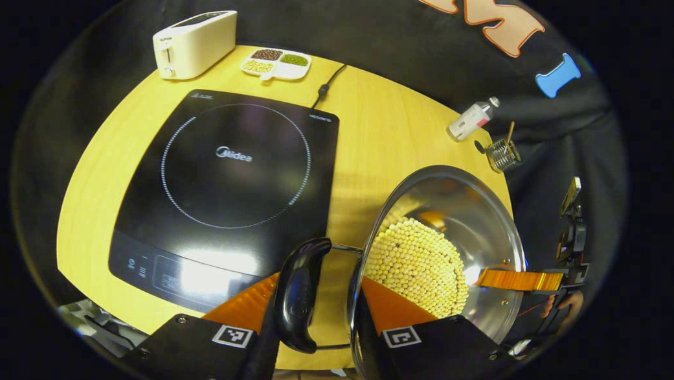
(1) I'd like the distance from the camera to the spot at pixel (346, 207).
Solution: I'd estimate 30.9 centimeters.
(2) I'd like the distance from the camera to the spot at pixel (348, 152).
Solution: I'd estimate 36.8 centimeters.
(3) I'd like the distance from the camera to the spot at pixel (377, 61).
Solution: I'd estimate 47.6 centimeters.
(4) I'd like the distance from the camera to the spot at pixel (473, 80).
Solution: I'd estimate 42.8 centimeters.
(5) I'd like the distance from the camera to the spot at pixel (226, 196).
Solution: I'd estimate 21.7 centimeters.
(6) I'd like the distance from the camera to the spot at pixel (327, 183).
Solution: I'd estimate 27.5 centimeters.
